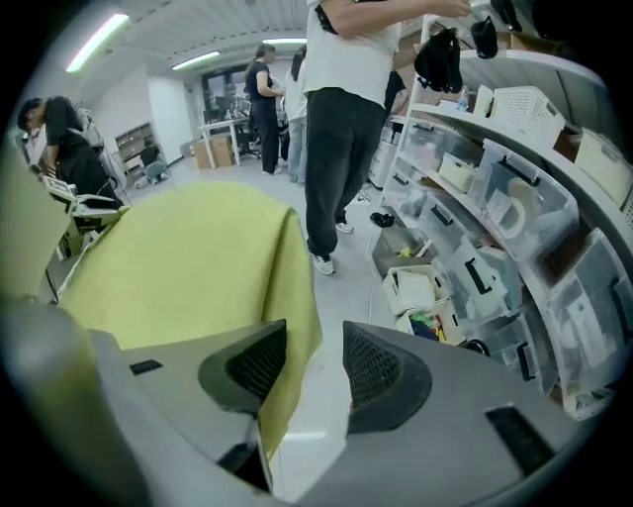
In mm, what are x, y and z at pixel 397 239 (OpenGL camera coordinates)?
(583, 77, -991)

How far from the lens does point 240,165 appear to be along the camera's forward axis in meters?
2.181

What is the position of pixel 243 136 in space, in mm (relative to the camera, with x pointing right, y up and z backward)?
(-1307, 2073, -2183)

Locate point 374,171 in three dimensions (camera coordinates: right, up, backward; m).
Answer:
(0.776, 1.034, -1.774)

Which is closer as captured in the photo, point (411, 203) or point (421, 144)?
point (421, 144)

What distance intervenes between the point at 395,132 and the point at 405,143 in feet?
1.800

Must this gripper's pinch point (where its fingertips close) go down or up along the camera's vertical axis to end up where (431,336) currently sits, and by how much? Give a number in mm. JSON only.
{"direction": "down", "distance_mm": 418}

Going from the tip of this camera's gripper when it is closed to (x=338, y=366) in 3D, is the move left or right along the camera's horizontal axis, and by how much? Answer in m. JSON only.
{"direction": "right", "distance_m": 0.121}

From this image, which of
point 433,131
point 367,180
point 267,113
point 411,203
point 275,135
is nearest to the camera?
point 433,131

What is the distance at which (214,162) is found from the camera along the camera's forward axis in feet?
6.747

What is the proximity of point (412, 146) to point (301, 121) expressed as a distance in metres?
1.038

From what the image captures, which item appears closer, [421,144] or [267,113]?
[421,144]

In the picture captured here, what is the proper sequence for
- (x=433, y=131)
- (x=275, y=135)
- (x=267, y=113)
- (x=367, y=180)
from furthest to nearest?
(x=367, y=180)
(x=275, y=135)
(x=267, y=113)
(x=433, y=131)

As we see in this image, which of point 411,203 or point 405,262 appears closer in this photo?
point 405,262

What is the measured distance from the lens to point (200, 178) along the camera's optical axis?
1.872 m

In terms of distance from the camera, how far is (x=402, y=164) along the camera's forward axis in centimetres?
114.7

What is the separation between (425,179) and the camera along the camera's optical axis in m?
1.004

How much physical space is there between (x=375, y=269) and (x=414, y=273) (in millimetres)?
274

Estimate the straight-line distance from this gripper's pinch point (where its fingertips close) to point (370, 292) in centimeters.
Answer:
88.4

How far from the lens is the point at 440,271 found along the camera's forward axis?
769mm

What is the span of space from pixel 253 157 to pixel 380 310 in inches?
121.88

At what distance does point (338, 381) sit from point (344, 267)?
0.668m

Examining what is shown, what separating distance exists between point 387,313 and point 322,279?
1.455 feet

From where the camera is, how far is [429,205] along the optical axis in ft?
2.748

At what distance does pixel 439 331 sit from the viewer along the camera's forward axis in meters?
0.666

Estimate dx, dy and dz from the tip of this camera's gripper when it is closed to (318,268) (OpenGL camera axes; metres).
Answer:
(0.029, -0.070, -0.857)

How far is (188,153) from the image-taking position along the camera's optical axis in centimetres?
290.6
